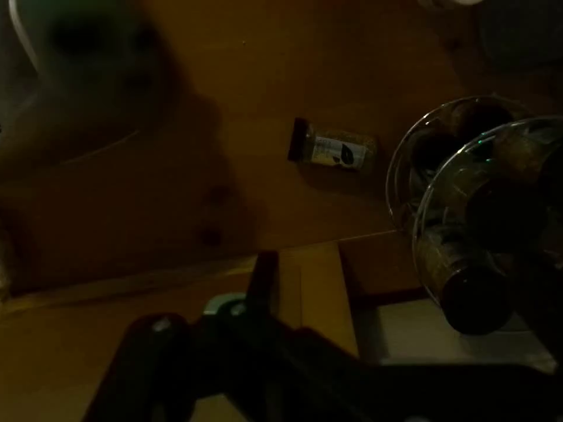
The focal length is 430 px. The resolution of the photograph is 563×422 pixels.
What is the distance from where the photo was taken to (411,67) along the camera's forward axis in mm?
434

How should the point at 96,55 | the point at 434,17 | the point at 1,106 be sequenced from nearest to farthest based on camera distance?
the point at 1,106
the point at 96,55
the point at 434,17

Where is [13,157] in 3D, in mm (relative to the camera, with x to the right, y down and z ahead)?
(-192, -39, 327)

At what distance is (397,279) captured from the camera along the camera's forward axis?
1.729 feet

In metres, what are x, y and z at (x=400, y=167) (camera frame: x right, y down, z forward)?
(0.130, -0.047, 0.458)

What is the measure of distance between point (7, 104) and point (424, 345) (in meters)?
0.447

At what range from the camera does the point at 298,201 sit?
0.494 metres

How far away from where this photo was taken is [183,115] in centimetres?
46.5

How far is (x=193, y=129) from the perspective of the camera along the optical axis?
470 mm

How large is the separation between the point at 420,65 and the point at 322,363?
16.27 inches

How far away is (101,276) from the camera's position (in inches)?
21.35

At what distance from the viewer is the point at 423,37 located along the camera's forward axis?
0.423 metres

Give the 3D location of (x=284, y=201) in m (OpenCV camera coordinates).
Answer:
(0.004, -0.011, 0.495)

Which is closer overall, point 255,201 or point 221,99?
point 221,99

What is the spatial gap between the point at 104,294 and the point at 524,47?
20.53 inches

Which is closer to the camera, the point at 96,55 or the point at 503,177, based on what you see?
the point at 503,177

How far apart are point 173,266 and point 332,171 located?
0.735 feet

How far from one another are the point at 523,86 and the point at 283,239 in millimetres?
310

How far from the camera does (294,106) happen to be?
17.93 inches

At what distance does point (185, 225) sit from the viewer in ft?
1.680

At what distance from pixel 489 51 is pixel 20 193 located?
52.7cm

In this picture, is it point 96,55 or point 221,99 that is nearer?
point 96,55

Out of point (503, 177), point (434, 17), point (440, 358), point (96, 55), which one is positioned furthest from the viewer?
point (440, 358)
